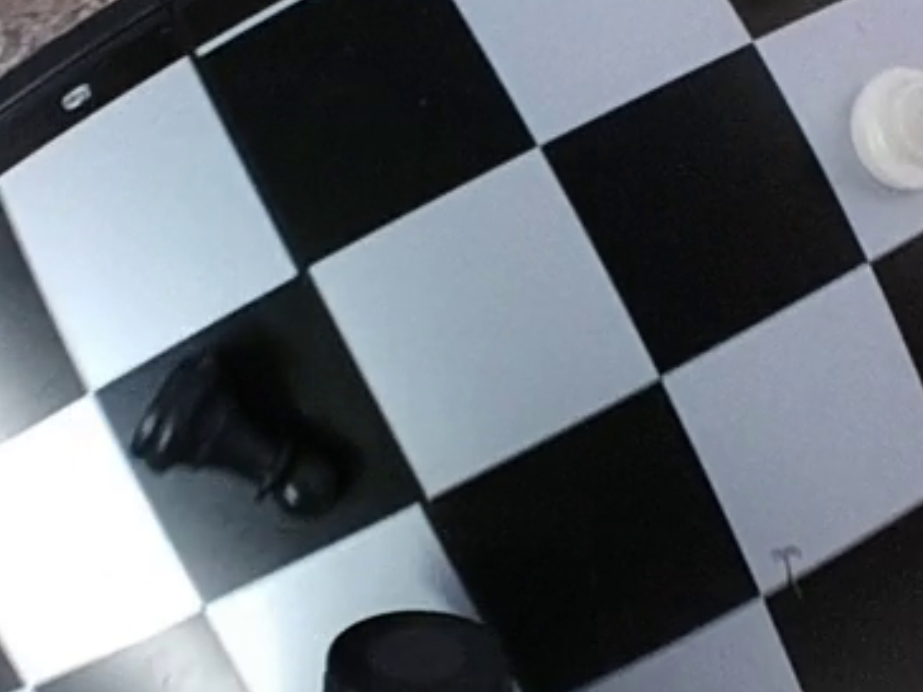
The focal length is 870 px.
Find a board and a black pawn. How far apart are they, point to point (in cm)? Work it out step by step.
Board: pixel (472, 145), depth ≈ 10.3 cm
Black pawn: pixel (196, 424), depth ≈ 9.4 cm
Difference across the image ≈ 4.5 cm
Depth difference = 10.3 - 9.4 = 0.9 cm
Distance = √(difference across the image² + depth difference²) = √(4.5² + 0.9²) = 4.6 cm
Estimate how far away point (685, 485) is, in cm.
10.3
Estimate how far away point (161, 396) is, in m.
0.09
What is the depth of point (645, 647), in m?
0.10
